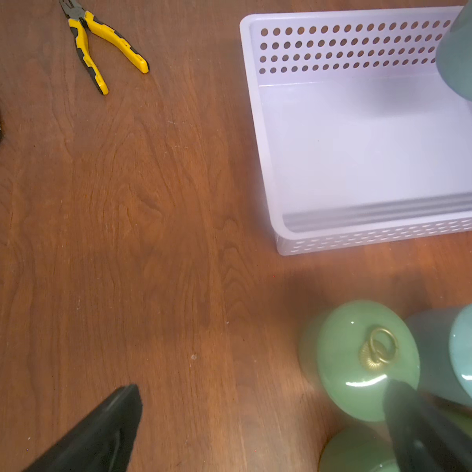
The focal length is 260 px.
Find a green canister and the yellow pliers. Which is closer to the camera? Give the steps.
Green canister: pixel (358, 348), depth ~ 19.0 cm
Yellow pliers: pixel (82, 22), depth ~ 37.4 cm
Compare the depths: 19.0 < 37.4
Closer: green canister
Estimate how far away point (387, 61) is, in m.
0.37
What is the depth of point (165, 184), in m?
0.32
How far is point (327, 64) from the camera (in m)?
0.37
